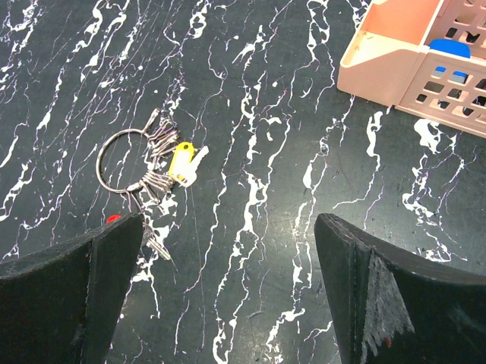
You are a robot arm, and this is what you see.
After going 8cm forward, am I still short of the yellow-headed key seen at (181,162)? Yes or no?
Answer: Yes.
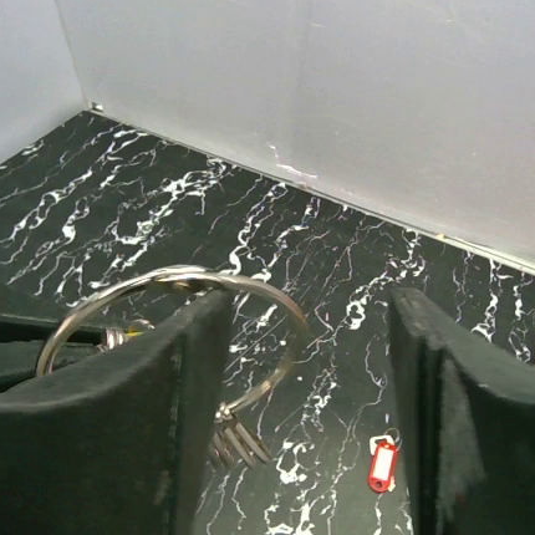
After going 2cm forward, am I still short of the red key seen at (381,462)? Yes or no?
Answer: Yes.
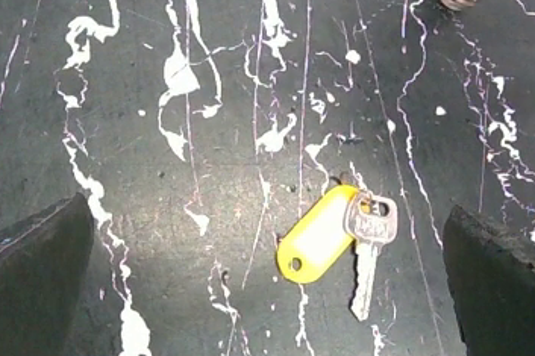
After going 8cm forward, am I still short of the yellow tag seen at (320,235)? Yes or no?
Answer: No.
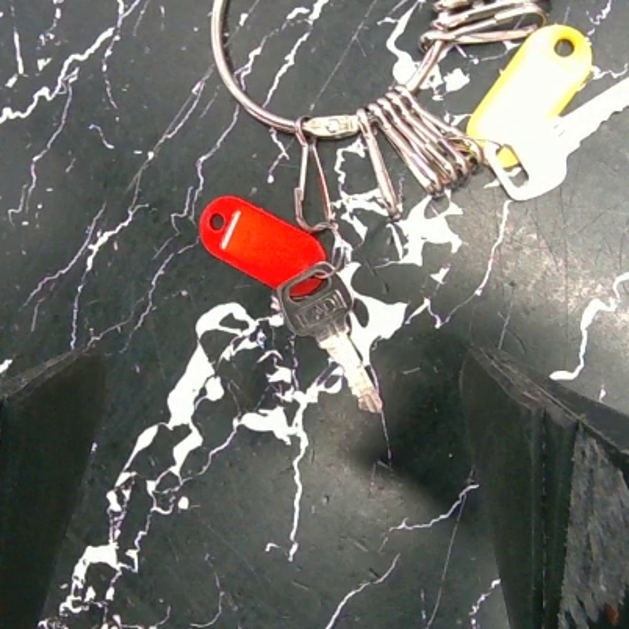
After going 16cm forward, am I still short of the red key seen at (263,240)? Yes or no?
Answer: No.
